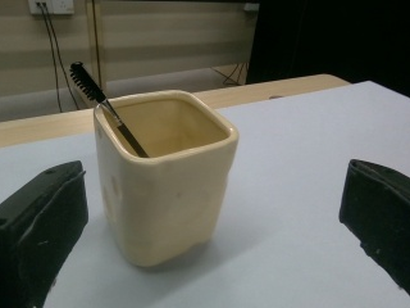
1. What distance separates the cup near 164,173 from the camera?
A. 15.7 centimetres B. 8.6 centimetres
A
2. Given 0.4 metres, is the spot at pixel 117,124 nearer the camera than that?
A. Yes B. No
A
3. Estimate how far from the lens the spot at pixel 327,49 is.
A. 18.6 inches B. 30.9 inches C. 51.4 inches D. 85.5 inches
C
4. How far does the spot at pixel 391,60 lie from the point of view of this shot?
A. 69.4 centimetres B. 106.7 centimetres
B
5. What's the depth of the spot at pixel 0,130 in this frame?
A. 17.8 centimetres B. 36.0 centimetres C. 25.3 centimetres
B
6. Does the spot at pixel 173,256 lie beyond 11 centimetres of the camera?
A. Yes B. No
A
